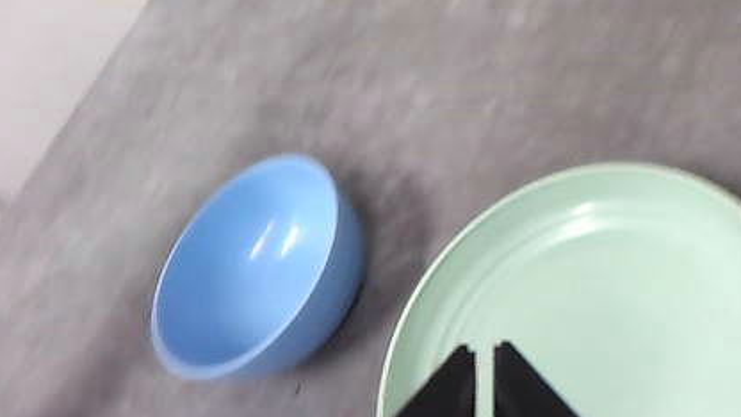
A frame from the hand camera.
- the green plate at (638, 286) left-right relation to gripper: Right.
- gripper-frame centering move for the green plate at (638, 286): 7.2 centimeters right and 10.9 centimeters down.
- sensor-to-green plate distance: 37.1 centimeters.
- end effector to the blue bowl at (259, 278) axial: 34.8 centimeters.
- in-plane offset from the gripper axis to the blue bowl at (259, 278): 14.1 centimeters left and 17.2 centimeters down.
